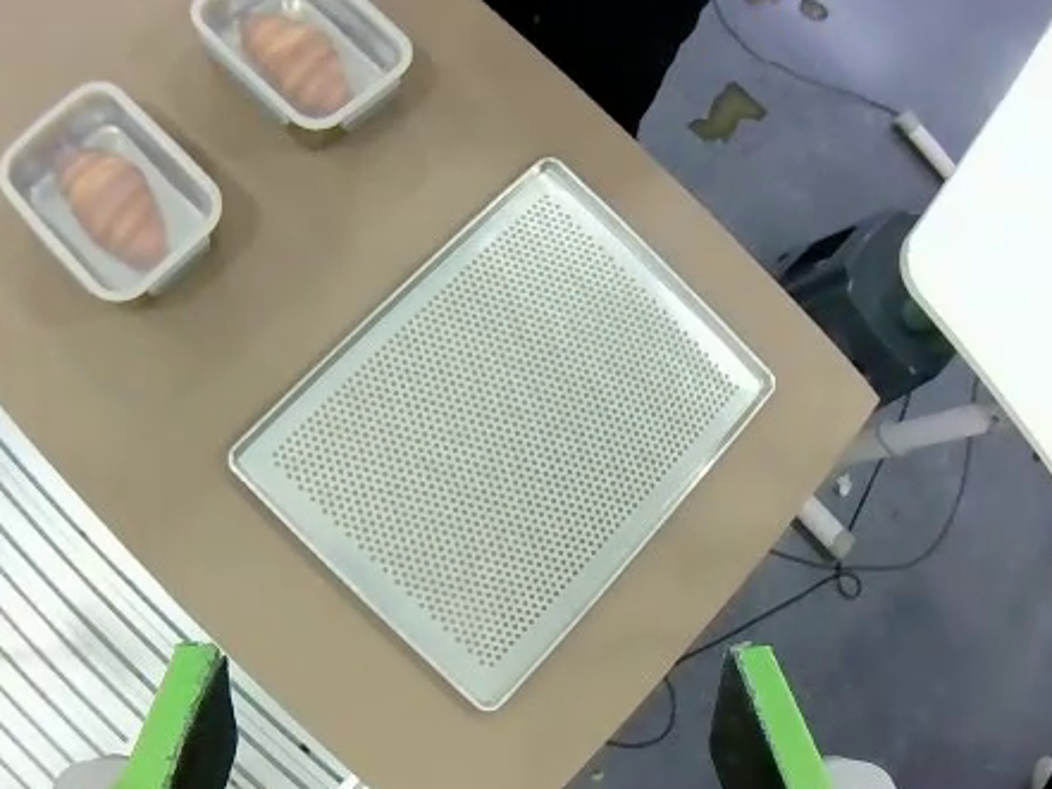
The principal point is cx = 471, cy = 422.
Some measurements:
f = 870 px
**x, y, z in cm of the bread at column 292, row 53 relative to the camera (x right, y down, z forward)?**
(-16.2, -33.3, 72.0)

